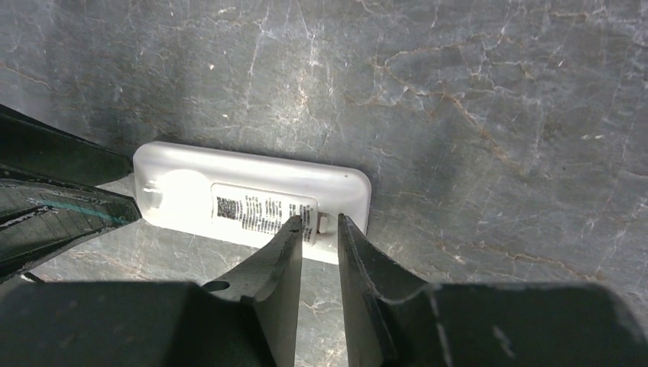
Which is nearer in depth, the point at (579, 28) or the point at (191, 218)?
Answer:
point at (579, 28)
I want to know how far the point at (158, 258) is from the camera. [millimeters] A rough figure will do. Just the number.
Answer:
222
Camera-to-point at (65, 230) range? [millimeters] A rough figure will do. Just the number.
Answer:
155
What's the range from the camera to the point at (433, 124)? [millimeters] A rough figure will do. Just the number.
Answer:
151
